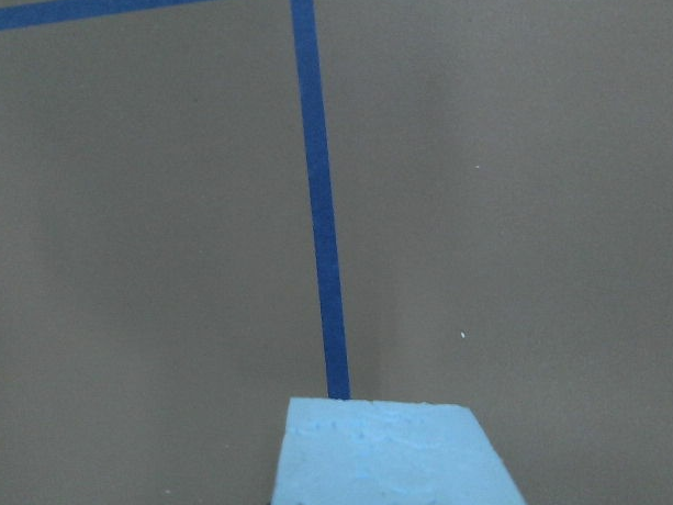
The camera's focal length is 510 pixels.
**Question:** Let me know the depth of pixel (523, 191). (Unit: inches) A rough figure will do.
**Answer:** 9

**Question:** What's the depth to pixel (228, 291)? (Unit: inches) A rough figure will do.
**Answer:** 9

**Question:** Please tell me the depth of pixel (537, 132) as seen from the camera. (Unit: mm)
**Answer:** 214

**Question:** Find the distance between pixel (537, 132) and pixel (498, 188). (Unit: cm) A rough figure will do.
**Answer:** 3

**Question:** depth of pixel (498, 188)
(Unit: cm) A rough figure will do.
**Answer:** 22

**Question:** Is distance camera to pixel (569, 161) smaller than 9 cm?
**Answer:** No

